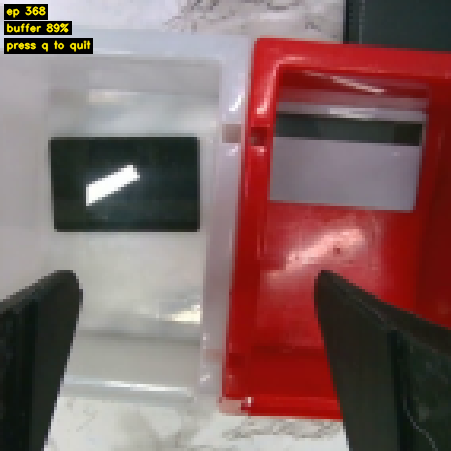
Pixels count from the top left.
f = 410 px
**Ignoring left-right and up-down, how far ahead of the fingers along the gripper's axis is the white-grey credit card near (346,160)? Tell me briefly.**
The white-grey credit card near (346,160): 9.2 cm.

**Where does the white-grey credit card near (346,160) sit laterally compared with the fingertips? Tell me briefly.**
Roughly 8.1 cm right for the white-grey credit card near (346,160).

